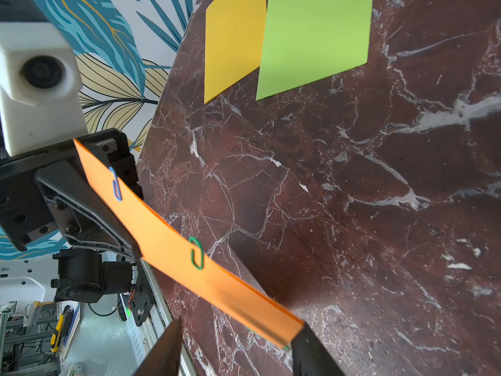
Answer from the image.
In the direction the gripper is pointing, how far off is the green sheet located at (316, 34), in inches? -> 11.2 inches more.
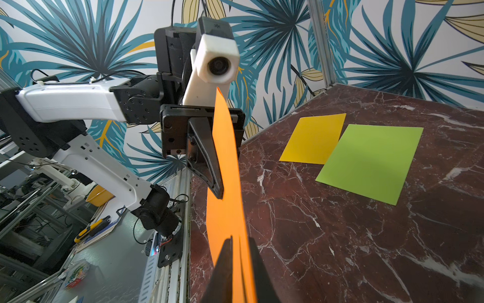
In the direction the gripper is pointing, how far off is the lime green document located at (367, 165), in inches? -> 10.4 inches more.
